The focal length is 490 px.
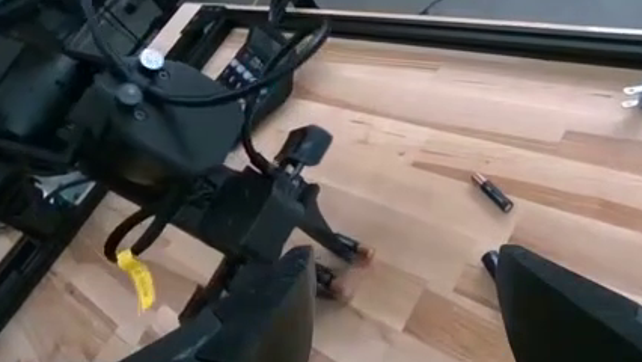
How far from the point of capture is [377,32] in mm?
558

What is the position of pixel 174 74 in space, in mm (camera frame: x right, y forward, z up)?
(-81, 281, 59)

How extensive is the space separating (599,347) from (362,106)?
1.531ft

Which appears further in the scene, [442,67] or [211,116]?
[442,67]

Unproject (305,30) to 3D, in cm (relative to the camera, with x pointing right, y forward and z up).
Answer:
(-1.9, 63.6, 19.4)

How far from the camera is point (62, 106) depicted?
28.0cm

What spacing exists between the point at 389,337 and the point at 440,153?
16.9 cm

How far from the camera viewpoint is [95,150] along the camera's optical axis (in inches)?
11.04

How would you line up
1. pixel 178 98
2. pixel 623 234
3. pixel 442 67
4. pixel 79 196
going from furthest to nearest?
pixel 79 196, pixel 442 67, pixel 623 234, pixel 178 98

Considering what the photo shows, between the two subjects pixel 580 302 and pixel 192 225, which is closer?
pixel 580 302

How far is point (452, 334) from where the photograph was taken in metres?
0.347

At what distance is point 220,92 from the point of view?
28.4cm

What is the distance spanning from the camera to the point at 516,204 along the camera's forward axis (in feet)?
1.229

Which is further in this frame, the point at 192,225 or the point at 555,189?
the point at 555,189

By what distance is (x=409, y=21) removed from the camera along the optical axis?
1.745ft

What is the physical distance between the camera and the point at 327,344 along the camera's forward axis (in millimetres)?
394

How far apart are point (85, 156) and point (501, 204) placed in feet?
0.950

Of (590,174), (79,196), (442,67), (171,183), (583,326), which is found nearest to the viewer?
(583,326)

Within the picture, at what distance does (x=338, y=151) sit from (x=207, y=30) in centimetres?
35.5

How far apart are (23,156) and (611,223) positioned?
1.222 ft

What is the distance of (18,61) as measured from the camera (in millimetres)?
274

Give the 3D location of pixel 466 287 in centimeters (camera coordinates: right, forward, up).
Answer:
(11.0, 36.0, -8.0)

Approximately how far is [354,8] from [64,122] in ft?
6.623
